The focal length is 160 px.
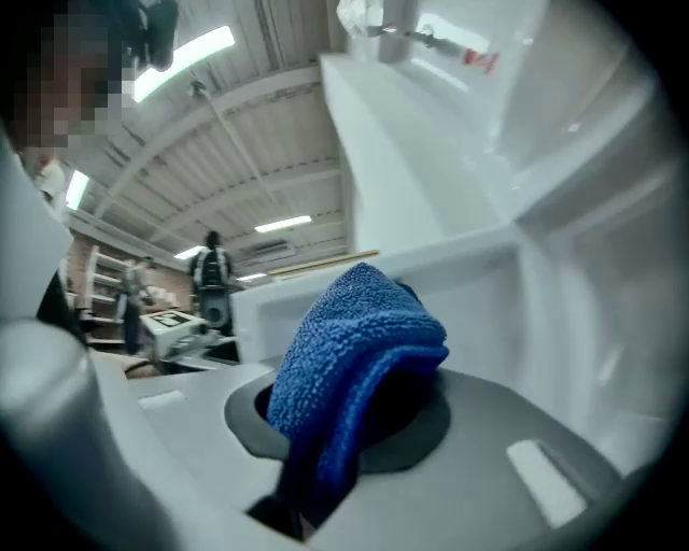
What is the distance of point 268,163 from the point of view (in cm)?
213.6

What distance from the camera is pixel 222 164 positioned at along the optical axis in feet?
5.900

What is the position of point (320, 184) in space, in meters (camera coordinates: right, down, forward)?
(-0.467, -1.535, 2.694)

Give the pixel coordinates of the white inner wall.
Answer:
(581, 311)

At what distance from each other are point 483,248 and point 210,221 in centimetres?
381.8

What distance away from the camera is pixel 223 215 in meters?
2.600

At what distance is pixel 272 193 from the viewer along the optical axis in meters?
2.549

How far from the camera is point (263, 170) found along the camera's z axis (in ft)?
7.301

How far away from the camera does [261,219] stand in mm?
3065

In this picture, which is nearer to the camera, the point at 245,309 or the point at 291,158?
the point at 245,309

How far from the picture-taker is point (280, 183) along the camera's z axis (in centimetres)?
233.7

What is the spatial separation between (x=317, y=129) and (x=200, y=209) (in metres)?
2.344

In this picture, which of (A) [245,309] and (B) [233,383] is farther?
(A) [245,309]

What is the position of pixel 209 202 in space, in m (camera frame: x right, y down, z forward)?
(-2.367, -1.173, 2.214)

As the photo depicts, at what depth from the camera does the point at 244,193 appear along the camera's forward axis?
7.487 ft

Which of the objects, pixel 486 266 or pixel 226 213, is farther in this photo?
pixel 226 213

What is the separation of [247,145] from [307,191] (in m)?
1.254

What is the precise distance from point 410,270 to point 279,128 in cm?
262.8

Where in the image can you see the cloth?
(356, 344)
